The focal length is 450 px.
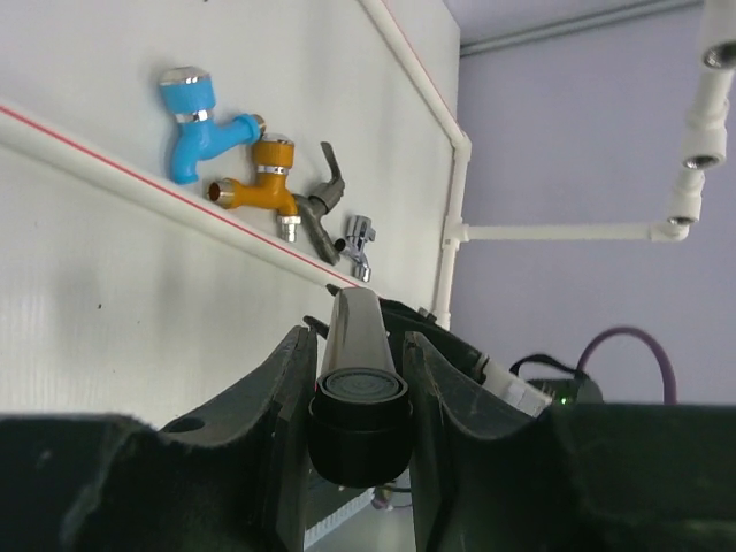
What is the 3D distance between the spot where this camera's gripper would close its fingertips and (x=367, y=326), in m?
0.011

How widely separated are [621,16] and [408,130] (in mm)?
480

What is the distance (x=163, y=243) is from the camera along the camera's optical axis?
1.183 ft

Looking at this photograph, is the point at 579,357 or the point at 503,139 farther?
the point at 503,139

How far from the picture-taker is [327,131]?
546mm

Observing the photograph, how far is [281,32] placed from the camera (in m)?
0.470

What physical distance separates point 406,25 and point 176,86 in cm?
51.2

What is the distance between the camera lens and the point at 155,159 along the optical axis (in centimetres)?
35.2

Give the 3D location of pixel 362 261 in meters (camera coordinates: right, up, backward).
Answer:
(-0.008, 0.022, -0.596)

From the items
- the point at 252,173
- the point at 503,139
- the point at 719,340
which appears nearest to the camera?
the point at 252,173

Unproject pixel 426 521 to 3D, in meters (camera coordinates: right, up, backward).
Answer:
(0.009, -0.040, -0.074)

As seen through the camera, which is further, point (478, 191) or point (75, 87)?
point (478, 191)

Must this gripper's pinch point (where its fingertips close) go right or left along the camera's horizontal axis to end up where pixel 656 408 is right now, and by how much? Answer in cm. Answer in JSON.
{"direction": "right", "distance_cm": 2.6}

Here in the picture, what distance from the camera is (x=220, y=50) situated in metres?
0.403

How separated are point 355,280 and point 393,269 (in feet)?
0.430

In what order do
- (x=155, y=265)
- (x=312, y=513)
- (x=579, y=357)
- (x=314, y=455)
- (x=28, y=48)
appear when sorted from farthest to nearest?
(x=579, y=357)
(x=312, y=513)
(x=155, y=265)
(x=28, y=48)
(x=314, y=455)

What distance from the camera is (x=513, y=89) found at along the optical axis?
939 millimetres

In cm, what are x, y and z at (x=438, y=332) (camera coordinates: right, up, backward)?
(5.1, -3.9, -32.9)

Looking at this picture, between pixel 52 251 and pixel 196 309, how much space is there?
0.122 metres

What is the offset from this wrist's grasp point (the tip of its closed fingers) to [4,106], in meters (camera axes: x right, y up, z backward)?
(-0.199, 0.114, -0.098)

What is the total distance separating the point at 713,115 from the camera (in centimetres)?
40.9

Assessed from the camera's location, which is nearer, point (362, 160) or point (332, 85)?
point (332, 85)

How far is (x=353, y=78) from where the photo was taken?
0.593 m

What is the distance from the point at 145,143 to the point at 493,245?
729mm

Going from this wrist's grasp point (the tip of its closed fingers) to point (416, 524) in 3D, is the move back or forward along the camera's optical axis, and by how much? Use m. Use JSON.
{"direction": "back", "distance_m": 0.063}

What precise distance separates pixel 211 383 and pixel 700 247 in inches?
31.30

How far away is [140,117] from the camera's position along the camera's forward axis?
1.117 feet
